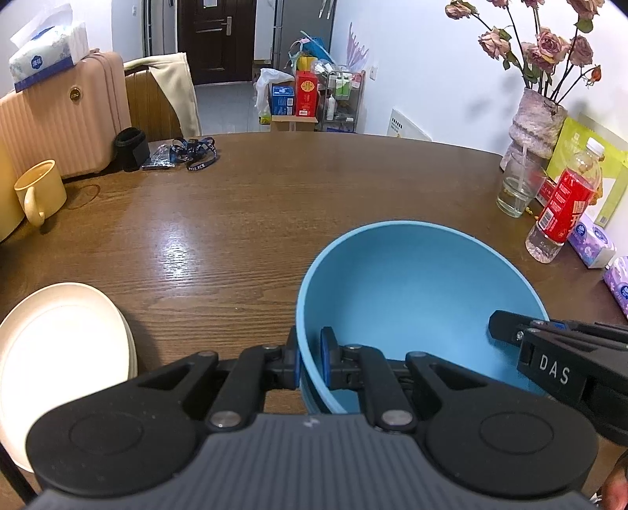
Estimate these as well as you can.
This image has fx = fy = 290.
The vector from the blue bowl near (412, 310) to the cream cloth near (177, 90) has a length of 73.8cm.
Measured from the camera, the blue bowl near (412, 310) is 20.2cm away.
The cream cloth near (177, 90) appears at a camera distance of 59.3cm.
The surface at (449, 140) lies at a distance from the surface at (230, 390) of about 122.6cm.
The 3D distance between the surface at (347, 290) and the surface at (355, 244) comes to 3.0cm.
